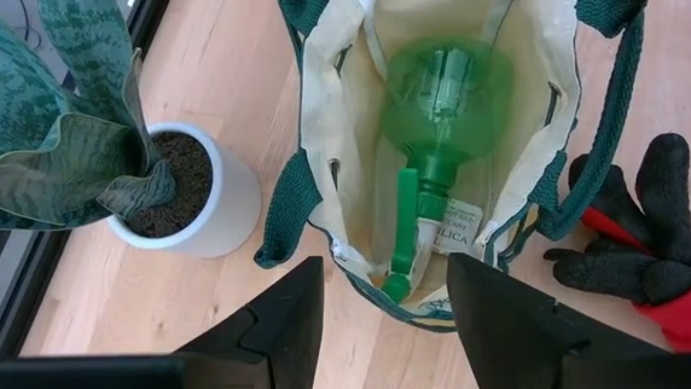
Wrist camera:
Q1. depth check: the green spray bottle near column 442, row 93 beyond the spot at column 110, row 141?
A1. Yep.

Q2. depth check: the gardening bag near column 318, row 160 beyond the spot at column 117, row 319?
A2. Nope.

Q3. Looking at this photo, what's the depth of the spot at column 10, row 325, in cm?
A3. Close to 33.7 centimeters.

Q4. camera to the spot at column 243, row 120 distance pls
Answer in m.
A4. I'd estimate 0.358 meters.

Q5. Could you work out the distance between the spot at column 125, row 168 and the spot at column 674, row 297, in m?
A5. Roughly 0.310 meters in a straight line.

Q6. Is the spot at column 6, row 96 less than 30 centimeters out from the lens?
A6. Yep.

